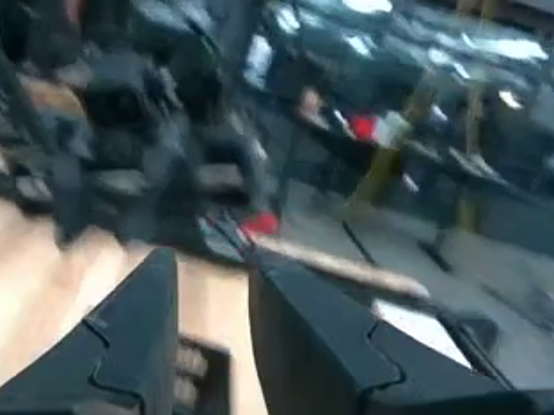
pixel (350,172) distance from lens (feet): 14.3
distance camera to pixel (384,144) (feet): 14.2
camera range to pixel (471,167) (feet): 14.8
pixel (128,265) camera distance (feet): 2.2
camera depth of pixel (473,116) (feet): 14.7
